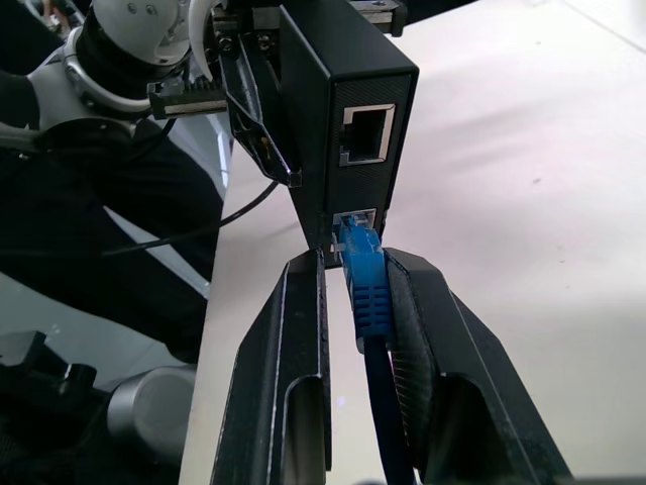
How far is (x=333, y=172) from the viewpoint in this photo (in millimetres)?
91

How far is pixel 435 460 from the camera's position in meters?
0.065

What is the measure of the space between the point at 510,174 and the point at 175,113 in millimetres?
217

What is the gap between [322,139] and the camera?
86 millimetres

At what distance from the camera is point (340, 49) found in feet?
0.276

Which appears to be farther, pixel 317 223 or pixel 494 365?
pixel 317 223

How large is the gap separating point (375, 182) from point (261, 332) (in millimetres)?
47

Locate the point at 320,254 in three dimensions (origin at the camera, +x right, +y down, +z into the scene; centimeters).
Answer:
(0.1, 0.3, 9.1)

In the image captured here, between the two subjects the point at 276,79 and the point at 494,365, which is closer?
the point at 494,365

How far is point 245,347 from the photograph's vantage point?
0.219 ft

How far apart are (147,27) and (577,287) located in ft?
0.840

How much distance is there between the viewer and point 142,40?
21.0 centimetres

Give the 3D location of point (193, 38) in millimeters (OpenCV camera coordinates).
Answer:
(-48, -78, 151)

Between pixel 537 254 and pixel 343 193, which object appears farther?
pixel 537 254

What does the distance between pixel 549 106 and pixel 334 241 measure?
10.87 inches

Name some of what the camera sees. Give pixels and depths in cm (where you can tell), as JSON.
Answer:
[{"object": "blue Ethernet cable", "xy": [365, 293]}, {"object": "small matte black plastic box", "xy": [337, 112], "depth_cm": 8.1}]

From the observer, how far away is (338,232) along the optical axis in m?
0.102

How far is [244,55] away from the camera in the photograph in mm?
122
